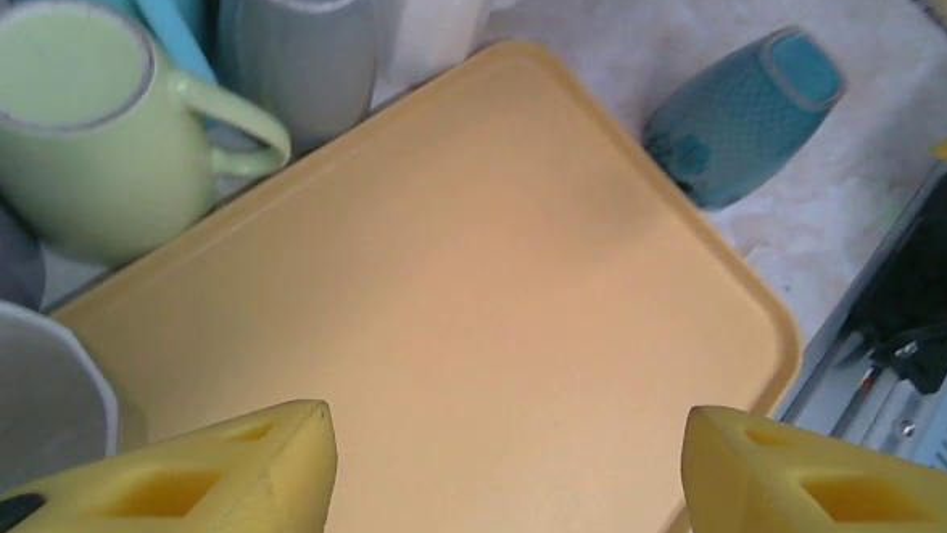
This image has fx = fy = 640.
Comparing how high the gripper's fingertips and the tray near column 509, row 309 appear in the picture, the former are lower.
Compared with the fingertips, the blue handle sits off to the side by 145 millimetres left.
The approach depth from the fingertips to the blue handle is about 200 millimetres.
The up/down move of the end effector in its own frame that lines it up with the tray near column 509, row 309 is 127 millimetres down.
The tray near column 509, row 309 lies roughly 245 millimetres from the fingertips.
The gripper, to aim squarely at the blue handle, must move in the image up.
